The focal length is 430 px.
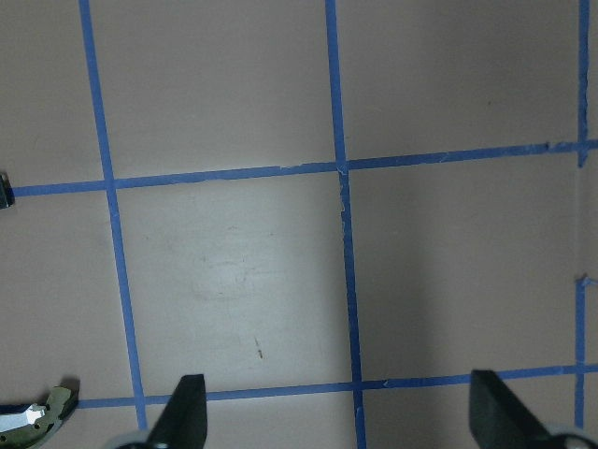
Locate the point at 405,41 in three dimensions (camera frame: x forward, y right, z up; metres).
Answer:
(0.425, 0.102, 0.181)

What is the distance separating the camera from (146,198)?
451mm

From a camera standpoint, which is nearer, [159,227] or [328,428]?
[159,227]

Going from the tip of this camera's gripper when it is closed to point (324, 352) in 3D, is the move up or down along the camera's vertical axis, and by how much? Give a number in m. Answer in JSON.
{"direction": "down", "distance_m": 0.080}

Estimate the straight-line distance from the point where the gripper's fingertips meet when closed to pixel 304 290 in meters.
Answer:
0.303

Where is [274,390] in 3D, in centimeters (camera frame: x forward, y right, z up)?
(47.9, -3.0, -18.2)

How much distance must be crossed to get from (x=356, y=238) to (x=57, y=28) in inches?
14.41

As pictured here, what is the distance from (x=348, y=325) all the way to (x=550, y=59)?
0.337 m

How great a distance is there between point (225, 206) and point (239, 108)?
101mm

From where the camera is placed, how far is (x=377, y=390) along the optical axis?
478mm

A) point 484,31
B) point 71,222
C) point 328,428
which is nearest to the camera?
point 484,31

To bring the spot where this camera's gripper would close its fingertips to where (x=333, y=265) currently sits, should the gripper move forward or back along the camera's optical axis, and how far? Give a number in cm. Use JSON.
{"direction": "forward", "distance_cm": 29.8}

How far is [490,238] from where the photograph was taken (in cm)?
45.1

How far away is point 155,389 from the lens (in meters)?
0.481

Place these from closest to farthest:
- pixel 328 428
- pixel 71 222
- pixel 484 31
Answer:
pixel 484 31 < pixel 71 222 < pixel 328 428

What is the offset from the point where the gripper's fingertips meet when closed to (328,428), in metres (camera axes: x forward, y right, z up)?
(0.324, 0.018, -0.169)

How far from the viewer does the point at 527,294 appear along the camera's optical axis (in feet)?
1.507

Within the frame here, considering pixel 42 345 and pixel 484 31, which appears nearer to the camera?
pixel 484 31

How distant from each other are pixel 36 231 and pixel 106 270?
0.083m

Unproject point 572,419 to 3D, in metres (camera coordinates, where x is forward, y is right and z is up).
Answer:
(0.479, 0.301, -0.215)

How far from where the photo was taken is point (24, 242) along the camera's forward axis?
18.08 inches

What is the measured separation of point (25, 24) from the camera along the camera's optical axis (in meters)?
0.428

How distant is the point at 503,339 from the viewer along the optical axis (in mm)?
467

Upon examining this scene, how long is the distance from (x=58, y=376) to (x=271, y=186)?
1.044 ft

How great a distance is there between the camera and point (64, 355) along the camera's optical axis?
1.563 ft

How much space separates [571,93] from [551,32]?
6.2cm

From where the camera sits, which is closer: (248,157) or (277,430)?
(248,157)
